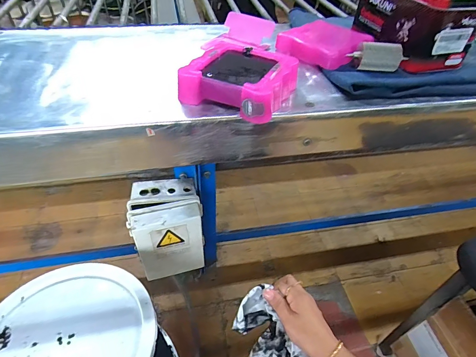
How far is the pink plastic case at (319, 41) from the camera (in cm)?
46.0
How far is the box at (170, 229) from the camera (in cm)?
77.9
